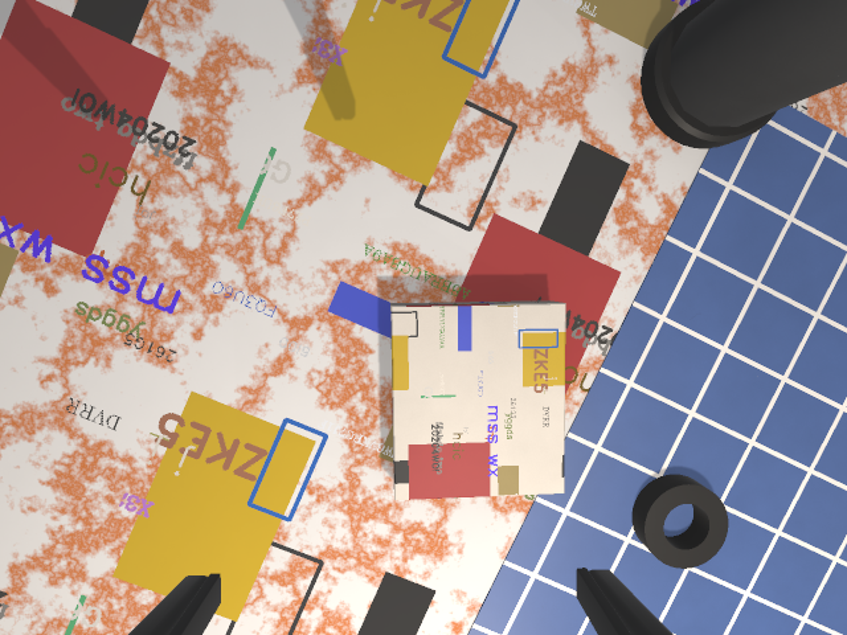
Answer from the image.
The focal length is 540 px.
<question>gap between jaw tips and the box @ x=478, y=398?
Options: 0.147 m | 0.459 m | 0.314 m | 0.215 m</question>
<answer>0.215 m</answer>
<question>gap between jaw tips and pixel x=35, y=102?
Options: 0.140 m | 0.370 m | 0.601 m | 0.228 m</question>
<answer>0.370 m</answer>
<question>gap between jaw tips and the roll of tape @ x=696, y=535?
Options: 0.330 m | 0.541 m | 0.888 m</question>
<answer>0.330 m</answer>
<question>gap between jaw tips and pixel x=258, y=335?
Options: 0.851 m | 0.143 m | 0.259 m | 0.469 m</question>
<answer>0.259 m</answer>
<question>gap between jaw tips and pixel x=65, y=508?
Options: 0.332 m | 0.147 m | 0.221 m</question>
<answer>0.332 m</answer>
